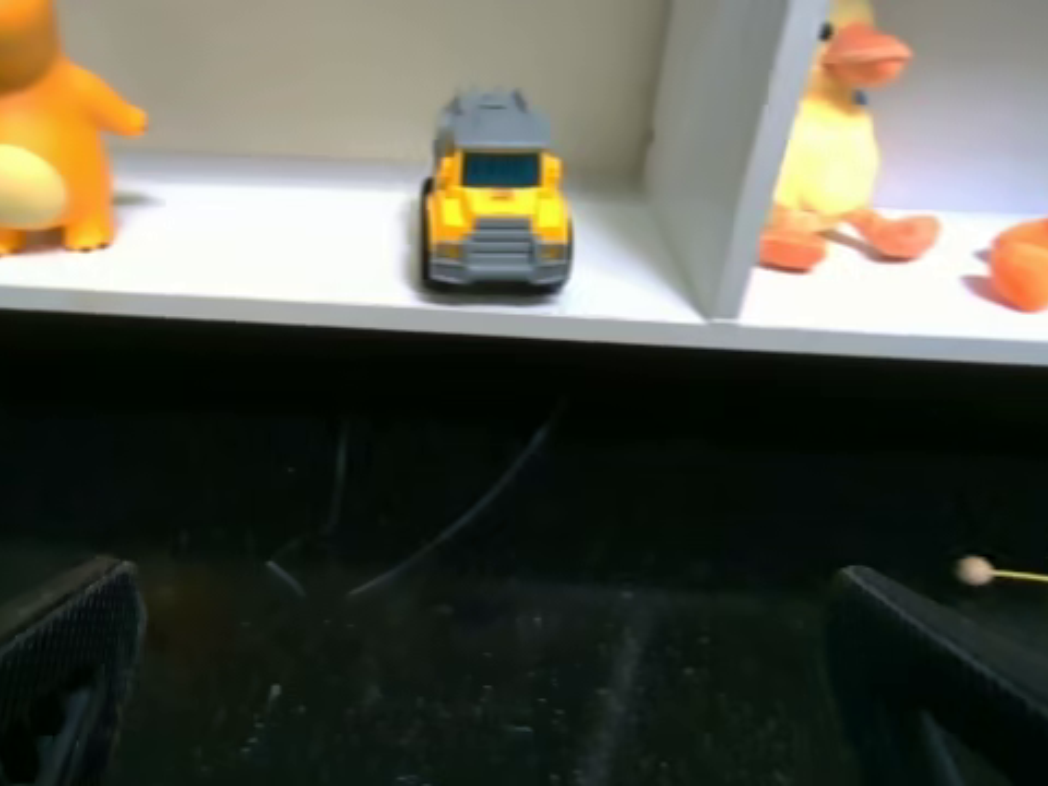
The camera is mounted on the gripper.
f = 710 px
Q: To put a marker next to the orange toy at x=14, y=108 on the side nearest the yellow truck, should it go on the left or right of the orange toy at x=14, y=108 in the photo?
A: Right.
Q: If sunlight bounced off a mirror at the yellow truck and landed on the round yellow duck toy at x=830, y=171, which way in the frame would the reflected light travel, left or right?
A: Right.
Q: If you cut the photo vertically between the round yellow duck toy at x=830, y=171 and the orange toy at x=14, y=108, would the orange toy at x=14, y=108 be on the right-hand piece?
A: No.
